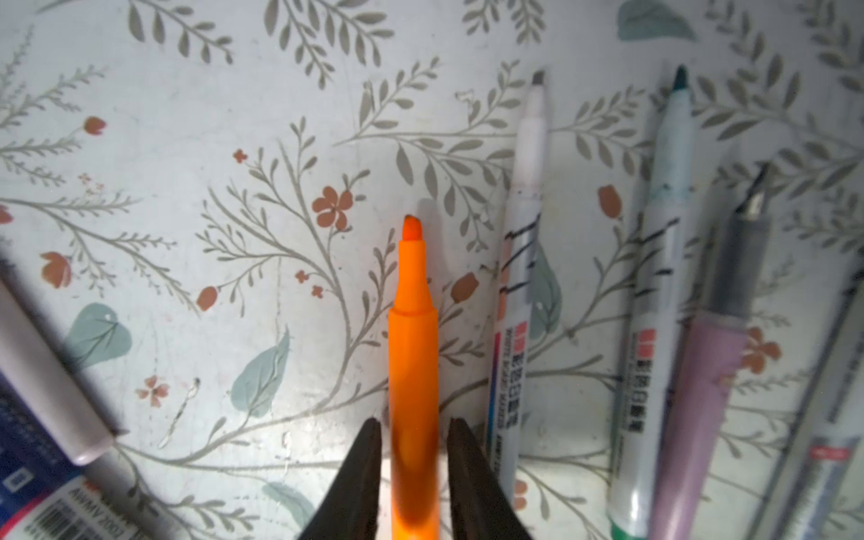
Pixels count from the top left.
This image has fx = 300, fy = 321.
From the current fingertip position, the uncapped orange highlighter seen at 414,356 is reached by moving 0 centimetres right, 3 centimetres up and 0 centimetres forward.
